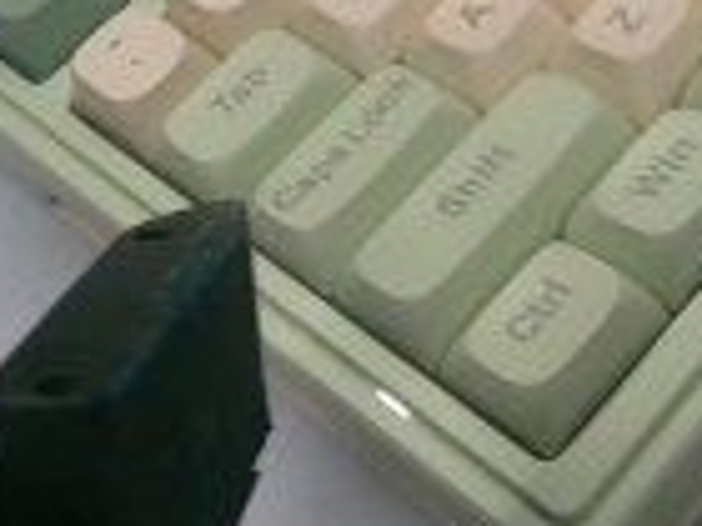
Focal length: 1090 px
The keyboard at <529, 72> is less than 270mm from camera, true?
Yes
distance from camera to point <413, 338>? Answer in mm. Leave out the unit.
131
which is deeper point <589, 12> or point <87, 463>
point <589, 12>
